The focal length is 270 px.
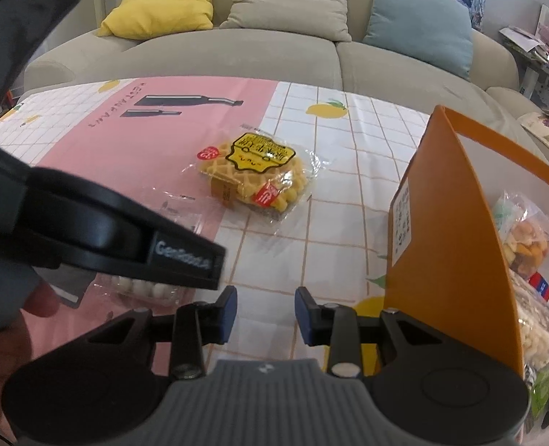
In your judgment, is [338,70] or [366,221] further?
[338,70]

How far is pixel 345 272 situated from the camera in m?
0.198

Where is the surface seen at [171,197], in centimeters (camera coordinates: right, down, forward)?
(-9.4, -2.4, 23.6)

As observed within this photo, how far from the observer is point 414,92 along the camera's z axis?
509 mm

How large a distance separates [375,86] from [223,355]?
0.580m

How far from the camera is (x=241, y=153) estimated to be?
238mm

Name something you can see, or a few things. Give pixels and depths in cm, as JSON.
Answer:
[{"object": "hawthorn pack", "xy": [144, 288], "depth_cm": 17.1}, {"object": "orange box", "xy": [448, 256], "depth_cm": 11.0}, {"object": "grey sofa", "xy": [271, 53], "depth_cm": 56.8}]

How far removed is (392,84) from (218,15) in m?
0.769

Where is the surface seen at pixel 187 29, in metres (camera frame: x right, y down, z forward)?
(-0.305, -0.699, 0.756)

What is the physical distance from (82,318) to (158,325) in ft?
0.406

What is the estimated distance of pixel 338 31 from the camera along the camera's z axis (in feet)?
2.472

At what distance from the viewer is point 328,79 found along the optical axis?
514mm

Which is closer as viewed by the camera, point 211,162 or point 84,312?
point 84,312

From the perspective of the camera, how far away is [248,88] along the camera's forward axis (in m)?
0.417

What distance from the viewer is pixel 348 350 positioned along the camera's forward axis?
6.6 cm

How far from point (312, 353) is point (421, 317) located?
0.073 m

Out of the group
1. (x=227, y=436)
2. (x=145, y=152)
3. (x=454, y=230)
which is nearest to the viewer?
(x=227, y=436)

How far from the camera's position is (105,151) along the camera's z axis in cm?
28.0
